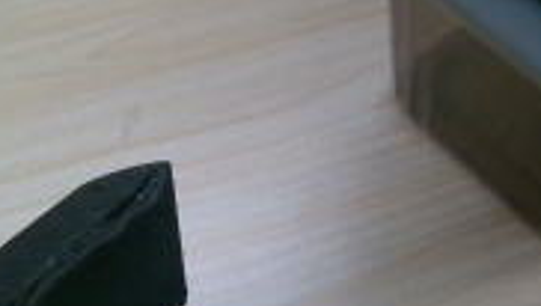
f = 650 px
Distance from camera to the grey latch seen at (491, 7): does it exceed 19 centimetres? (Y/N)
N.
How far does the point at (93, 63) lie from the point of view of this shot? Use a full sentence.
The image puts the point at (93, 63) at a depth of 28.0 centimetres.
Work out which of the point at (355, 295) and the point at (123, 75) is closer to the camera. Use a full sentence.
Comparing the point at (355, 295) and the point at (123, 75), the smaller distance from the camera belongs to the point at (355, 295).
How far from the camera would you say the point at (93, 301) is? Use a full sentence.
The z-distance from the camera to the point at (93, 301) is 7.7 centimetres.
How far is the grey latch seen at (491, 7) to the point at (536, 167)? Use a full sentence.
The direct distance between the grey latch seen at (491, 7) and the point at (536, 167) works out to 8.3 centimetres.
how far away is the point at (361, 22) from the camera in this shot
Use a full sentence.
The camera is separated from the point at (361, 22) by 28.0 centimetres.
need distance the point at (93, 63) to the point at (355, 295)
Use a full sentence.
The point at (355, 295) lies at a distance from the point at (93, 63) of about 14.5 centimetres.
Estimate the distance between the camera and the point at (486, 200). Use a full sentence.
The depth of the point at (486, 200) is 22.8 centimetres.
